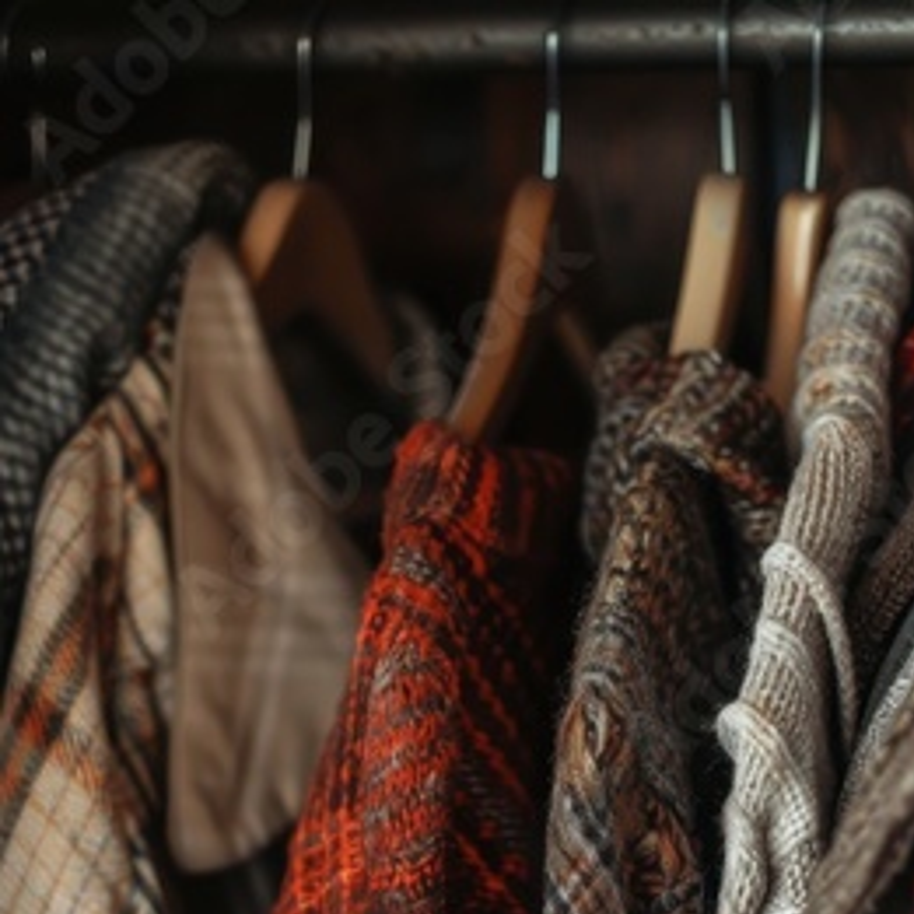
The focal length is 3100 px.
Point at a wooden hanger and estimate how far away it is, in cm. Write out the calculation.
Location: (527, 281)
Edges: (481, 442), (558, 26)
Apparent size = √((558 - 481)² + (442 - 26)²) = 423 px
Actual size ≈ 17.0 cm
Depth = focal length × actual size / apparent size = 3100 × 17.0 / 423 = 124.6 cm
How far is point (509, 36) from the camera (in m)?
1.20
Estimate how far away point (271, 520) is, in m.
1.21
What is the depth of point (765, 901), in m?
1.01
